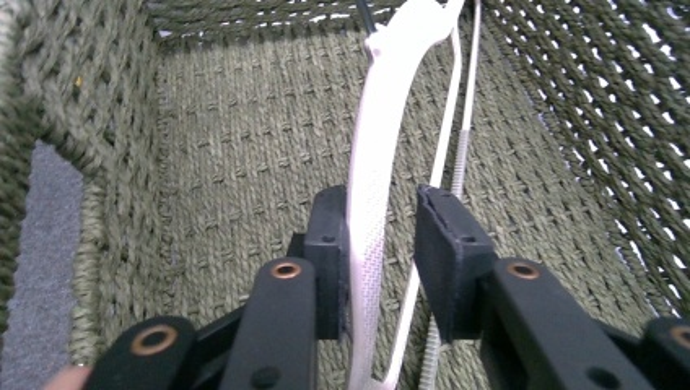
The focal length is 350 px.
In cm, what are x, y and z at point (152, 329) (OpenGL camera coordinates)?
(-3.3, -2.3, -6.0)

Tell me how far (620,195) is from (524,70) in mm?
109

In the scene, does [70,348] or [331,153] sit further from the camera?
[331,153]

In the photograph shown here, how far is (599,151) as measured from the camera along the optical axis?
0.697 feet

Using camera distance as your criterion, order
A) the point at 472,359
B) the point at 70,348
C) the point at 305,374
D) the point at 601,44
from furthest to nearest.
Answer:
the point at 601,44, the point at 472,359, the point at 70,348, the point at 305,374

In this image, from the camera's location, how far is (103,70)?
0.148 m

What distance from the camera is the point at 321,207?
0.092 m

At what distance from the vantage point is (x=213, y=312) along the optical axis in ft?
0.583

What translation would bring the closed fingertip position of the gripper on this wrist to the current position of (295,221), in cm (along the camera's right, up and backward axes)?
(-3.8, -0.8, -8.7)

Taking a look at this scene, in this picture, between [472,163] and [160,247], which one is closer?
[160,247]

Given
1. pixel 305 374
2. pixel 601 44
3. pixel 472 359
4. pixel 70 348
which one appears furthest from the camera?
pixel 601 44

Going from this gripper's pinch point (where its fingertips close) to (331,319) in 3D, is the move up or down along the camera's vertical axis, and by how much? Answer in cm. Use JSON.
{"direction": "down", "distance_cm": 2.0}

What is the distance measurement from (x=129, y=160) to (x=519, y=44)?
263 millimetres

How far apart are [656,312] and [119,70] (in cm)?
30.4

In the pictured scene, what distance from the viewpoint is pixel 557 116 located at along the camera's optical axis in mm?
238

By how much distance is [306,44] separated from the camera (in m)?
0.257

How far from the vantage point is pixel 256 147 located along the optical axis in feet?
0.719

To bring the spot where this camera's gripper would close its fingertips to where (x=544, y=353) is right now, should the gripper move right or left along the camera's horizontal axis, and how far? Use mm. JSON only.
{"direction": "right", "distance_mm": 19}

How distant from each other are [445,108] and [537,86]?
0.071 metres

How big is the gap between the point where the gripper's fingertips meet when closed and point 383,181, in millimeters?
31

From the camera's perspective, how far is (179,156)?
0.703ft

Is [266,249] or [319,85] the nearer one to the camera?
[266,249]

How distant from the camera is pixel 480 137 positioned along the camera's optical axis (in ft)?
0.767

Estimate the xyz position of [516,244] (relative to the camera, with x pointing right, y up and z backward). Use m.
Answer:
(0.099, -0.029, -0.203)

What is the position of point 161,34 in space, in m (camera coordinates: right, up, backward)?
(-0.126, 0.110, -0.240)

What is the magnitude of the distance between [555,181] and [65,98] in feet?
0.826

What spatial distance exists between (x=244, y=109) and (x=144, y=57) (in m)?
0.064
